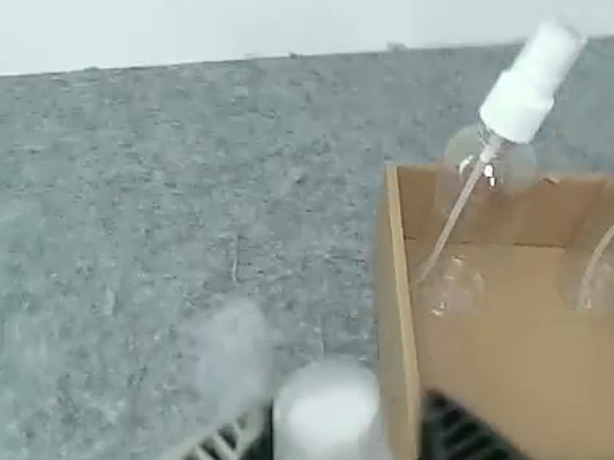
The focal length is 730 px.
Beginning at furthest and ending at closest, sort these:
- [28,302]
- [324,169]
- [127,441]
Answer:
[324,169] > [28,302] > [127,441]

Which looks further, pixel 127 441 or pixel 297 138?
pixel 297 138

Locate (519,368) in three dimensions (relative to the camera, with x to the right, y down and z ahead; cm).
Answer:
(10.0, 6.5, 33.4)

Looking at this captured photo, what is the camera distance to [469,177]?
300mm

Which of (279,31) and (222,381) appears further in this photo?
(279,31)

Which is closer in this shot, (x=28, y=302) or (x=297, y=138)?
(x=28, y=302)

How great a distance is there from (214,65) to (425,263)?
0.673 feet

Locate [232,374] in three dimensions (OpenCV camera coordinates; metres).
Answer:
(-0.034, 0.065, 0.327)

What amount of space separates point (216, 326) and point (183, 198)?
3.40 inches

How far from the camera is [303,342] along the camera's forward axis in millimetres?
340

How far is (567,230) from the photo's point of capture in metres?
0.378

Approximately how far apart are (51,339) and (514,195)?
0.214 m

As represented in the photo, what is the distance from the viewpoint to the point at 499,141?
11.10 inches

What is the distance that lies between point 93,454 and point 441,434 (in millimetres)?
226

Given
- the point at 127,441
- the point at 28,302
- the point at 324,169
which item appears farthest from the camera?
the point at 324,169

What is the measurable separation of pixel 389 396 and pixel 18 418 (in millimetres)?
155

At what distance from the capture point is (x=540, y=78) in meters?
0.263

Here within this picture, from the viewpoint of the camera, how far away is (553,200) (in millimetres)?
364

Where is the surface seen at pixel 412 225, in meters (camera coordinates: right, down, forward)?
(0.054, -0.002, 0.372)

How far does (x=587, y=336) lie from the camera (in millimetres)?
349

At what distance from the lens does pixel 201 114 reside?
1.472 feet

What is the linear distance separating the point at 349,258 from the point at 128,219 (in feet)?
0.380

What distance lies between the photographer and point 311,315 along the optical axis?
0.351 meters
